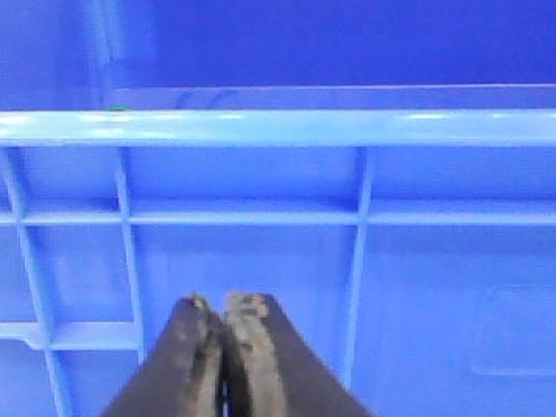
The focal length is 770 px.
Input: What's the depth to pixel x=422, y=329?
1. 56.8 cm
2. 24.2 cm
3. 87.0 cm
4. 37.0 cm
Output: 2
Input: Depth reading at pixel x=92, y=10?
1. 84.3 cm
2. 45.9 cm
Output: 2
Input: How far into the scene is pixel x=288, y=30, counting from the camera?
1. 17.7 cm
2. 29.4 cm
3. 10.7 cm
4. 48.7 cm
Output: 4
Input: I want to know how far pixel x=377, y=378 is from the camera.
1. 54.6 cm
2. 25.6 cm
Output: 2
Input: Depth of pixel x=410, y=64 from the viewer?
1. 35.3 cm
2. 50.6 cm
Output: 2
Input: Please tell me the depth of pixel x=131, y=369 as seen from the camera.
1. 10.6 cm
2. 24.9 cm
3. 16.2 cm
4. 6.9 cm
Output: 2
